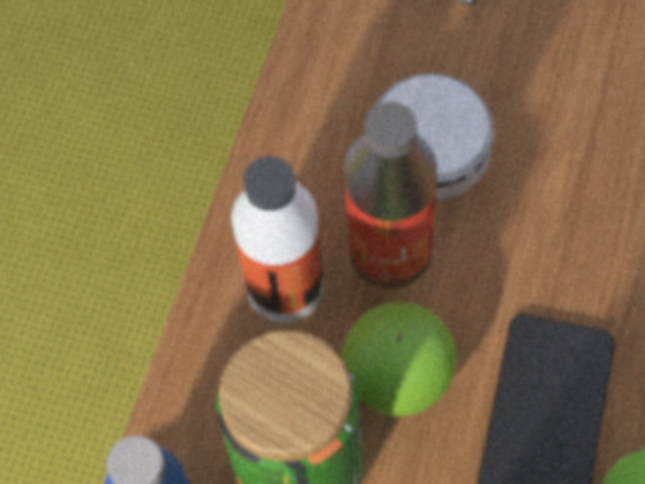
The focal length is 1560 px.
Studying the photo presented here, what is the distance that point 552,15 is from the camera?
113.4 cm

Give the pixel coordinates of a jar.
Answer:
(291, 428)

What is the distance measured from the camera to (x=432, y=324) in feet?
3.189

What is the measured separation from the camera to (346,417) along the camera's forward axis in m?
0.857

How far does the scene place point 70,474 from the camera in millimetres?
1808

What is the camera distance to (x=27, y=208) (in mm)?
1954

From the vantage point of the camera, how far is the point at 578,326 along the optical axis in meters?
1.022
